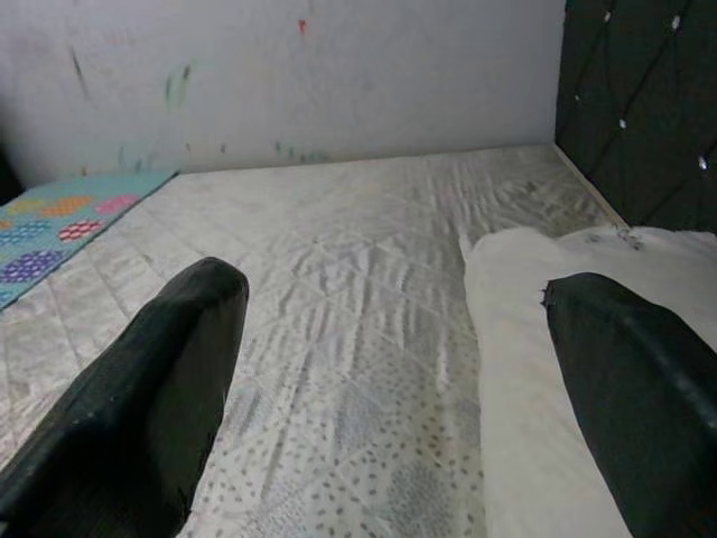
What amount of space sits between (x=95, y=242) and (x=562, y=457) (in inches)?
45.26

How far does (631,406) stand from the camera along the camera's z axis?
2.91 inches

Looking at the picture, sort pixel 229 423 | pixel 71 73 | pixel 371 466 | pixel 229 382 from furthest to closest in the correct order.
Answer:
pixel 71 73, pixel 229 423, pixel 371 466, pixel 229 382

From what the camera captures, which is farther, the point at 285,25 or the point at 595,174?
the point at 285,25

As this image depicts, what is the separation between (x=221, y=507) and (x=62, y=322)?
1.844 feet

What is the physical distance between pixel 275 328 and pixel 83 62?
121.5 centimetres

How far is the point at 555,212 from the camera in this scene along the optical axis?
970 millimetres

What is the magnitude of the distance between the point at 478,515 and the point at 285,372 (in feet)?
1.038

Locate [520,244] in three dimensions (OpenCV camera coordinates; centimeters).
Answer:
(22.6, -2.5, 63.7)

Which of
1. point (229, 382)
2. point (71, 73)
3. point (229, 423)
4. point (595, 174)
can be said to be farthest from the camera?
point (71, 73)

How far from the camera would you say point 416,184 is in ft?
3.898

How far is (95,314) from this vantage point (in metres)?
0.856

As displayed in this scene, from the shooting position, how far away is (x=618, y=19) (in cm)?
88.1

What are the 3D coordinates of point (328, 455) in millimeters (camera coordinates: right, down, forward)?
(-35, 225, 532)

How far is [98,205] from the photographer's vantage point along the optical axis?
1.346 metres

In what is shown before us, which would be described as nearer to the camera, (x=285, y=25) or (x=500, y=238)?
(x=500, y=238)

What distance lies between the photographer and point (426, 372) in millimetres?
628

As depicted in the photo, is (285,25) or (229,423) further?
(285,25)

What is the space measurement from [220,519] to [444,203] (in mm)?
802

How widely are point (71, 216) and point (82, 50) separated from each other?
52.5 cm

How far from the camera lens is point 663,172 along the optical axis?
2.472 feet

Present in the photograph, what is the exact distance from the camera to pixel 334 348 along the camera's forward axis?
692 mm

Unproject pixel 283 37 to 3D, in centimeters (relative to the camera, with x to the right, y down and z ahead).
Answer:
(-21.3, -64.2, 129.8)
